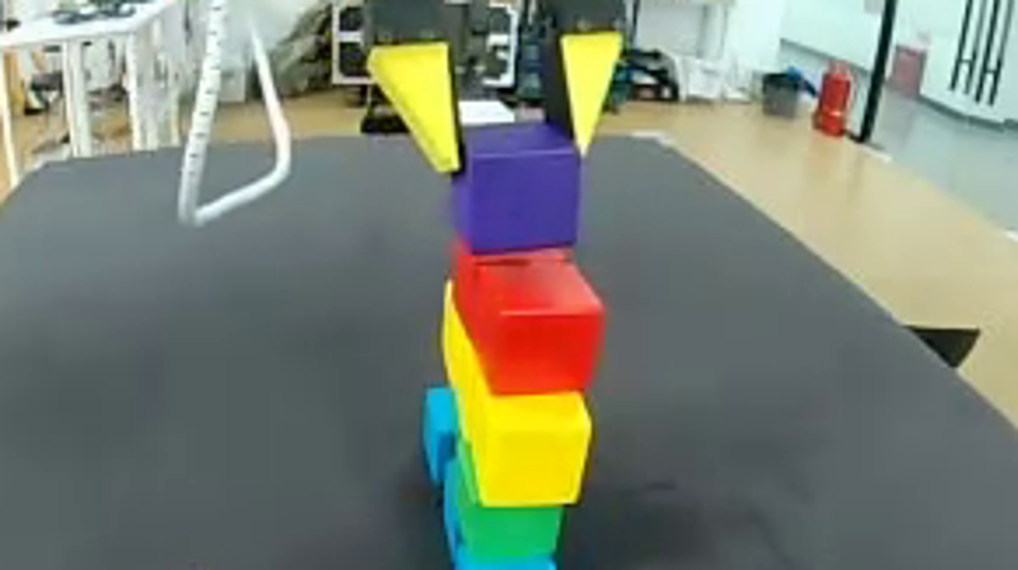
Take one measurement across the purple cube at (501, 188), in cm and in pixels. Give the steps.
Actual size ≈ 3.3 cm
Edge pixels: (456, 188), (578, 188)
Size in the image = 578 − 456 = 122 px
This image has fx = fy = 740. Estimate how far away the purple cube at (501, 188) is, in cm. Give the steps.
Depth = focal length × actual size / size in the image = 740 × 3.3 / 122 = 20.0 cm
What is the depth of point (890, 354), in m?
0.434
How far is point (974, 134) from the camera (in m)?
3.381
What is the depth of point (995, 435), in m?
0.366
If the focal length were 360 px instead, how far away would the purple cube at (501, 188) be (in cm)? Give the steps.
Depth = focal length × actual size / size in the image = 360 × 3.3 / 122 = 9.7 cm
